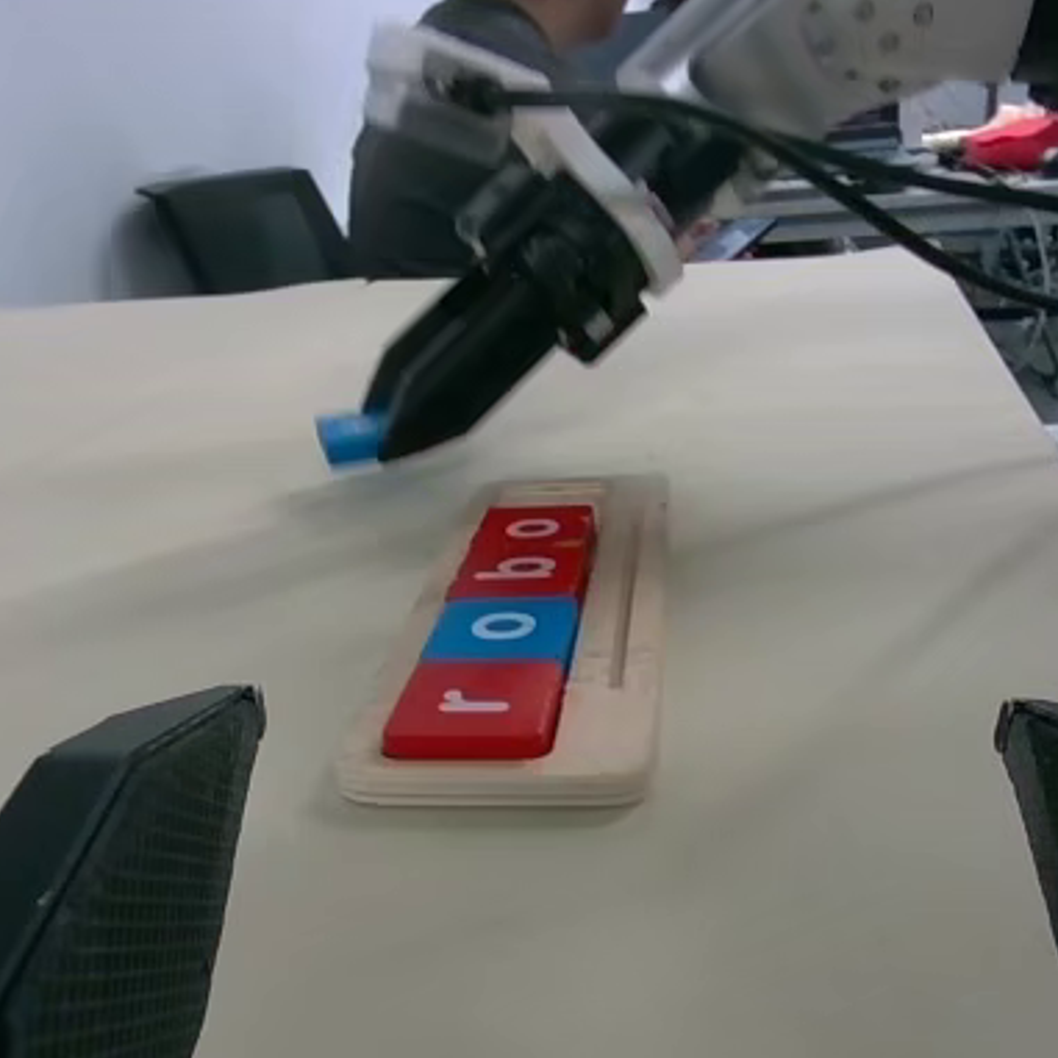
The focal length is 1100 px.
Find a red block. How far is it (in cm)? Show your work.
Pixel: (459, 712)
Edges: (395, 710), (559, 710)
Apparent span = 559 - 395 = 164 px
True span: about 3.5 cm
Distance = focal length * true span / apparent span = 1100 * 3.5 / 164 = 23.5 cm
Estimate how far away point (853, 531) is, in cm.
32.8
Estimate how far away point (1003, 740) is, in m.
0.106
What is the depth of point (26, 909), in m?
0.062
